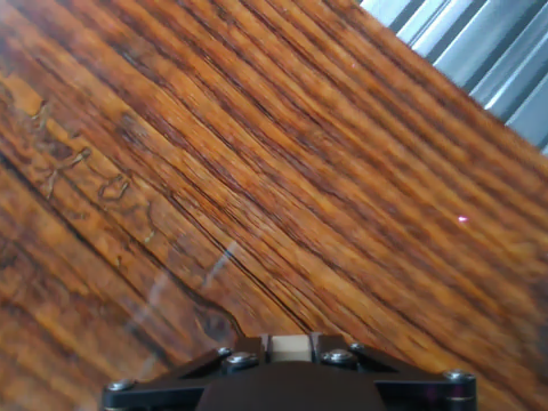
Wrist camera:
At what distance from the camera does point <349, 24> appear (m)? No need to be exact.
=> 0.43 m
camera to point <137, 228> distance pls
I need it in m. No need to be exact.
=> 0.43 m
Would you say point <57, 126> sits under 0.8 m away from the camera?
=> yes
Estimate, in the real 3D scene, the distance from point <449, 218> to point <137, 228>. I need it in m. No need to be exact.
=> 0.26 m
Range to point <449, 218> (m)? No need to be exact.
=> 0.43 m
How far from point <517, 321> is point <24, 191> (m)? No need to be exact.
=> 0.42 m
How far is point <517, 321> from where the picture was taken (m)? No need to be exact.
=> 0.42 m
